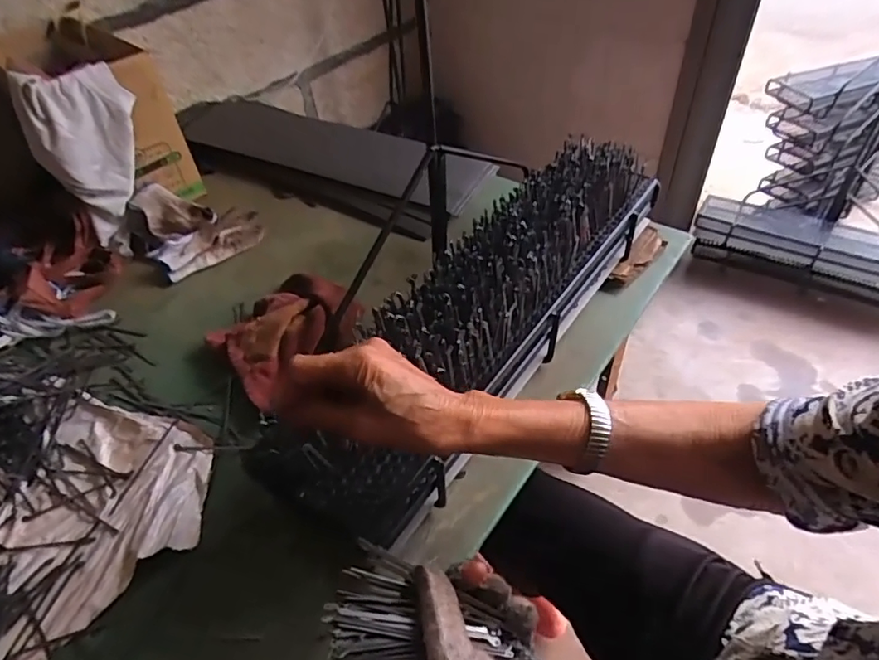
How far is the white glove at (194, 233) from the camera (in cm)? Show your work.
Edges: (128, 202), (261, 240)
Actual size ≈ 21.4 cm
Apparent size = √((261 - 128)² + (240 - 202)²) = 138 px
Focal length ≈ 540 px
Depth = focal length · actual size / apparent size = 540 · 21.4 / 138 = 83.7 cm
